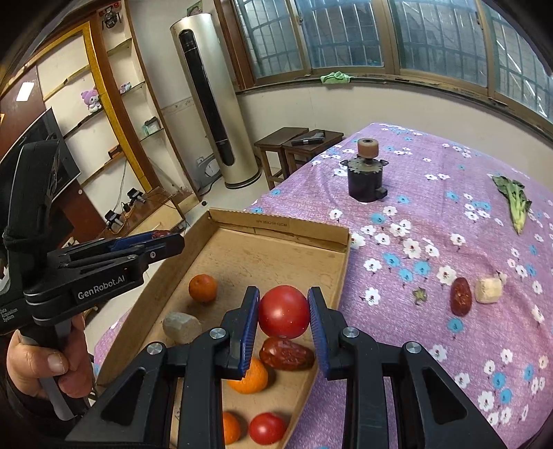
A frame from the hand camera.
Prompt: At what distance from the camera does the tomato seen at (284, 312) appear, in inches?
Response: 4.0 in

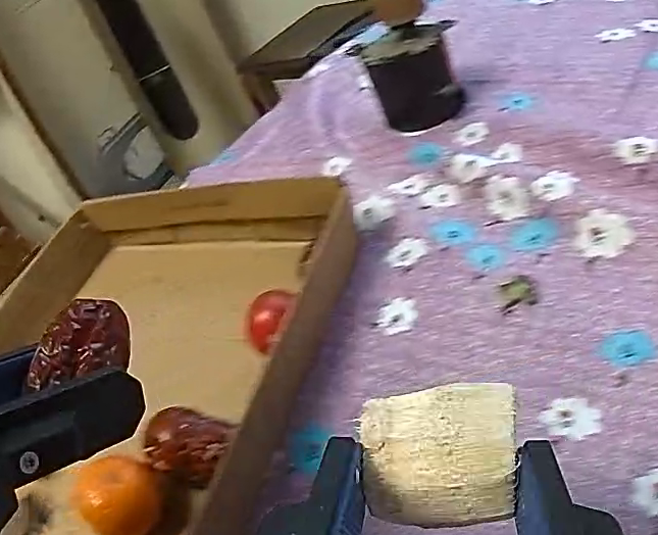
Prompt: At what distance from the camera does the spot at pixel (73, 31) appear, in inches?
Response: 76.9 in

